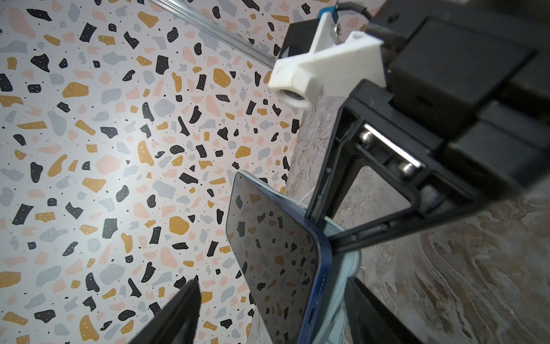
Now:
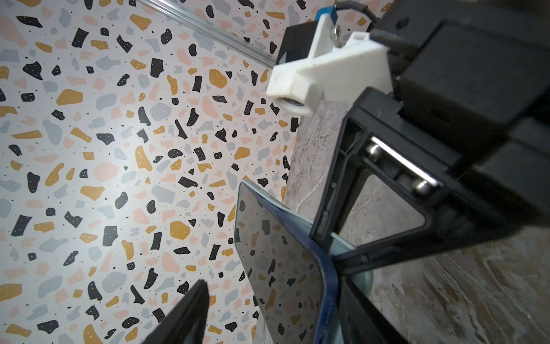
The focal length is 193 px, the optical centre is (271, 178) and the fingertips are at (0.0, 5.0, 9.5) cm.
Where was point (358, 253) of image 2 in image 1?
[349, 233]
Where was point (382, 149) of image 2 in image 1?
[373, 135]
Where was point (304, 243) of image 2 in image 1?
[300, 221]
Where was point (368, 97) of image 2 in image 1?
[362, 88]
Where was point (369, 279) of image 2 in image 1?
[360, 259]
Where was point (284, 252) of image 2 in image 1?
[279, 237]
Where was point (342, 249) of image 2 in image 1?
[334, 232]
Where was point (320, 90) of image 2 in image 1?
[320, 85]
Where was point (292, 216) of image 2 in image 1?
[288, 202]
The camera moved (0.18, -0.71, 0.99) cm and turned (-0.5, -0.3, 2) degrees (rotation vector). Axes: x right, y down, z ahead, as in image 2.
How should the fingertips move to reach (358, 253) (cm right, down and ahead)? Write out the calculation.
Match in image 1: (349, 233)
Lens distortion: small
Without the rotation = (349, 233) rotated by (0.5, 0.3, -2) degrees = (352, 229)
Shift in y = 229 - 253 = -24 px
Pixels from centre = 229 - 178 = 51 px
Depth = (focal length × move down - pixels from centre × move ahead) / shift = (193 × (-0.71) - 51 × 0.99) / (-24) = (-137.03 - 50.49) / (-24) = -187.52 / (-24) = 7.8 cm
Right of the camera ≈ 3.5 cm
Down from the camera ≈ 2.8 cm
Offset = (right, down, depth) - fingertips = (3.5, 2.8, 7.8) - (0.0, 5.0, 9.5) = (3.5, -2.2, -1.7) cm
Is that point where the fingertips would close? no
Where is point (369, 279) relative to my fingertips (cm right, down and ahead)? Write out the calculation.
Match in image 1: (360, 259)
Lens distortion: small
Without the rotation = (360, 259) rotated by (0.5, 0.3, -2) degrees = (364, 254)
Shift in y = 254 - 279 = -25 px
Pixels from centre = 254 - 178 = 76 px
Depth = (focal length × move down - pixels from centre × move ahead) / shift = (193 × (-0.71) - 76 × 0.99) / (-25) = (-137.03 - 75.24) / (-25) = -212.27 / (-25) = 8.5 cm
Right of the camera ≈ 4.3 cm
Down from the camera ≈ 4.1 cm
Offset = (right, down, depth) - fingertips = (4.3, 4.1, 8.5) - (0.0, 5.0, 9.5) = (4.3, -0.9, -1.0) cm
Is that point where the fingertips would close? maybe
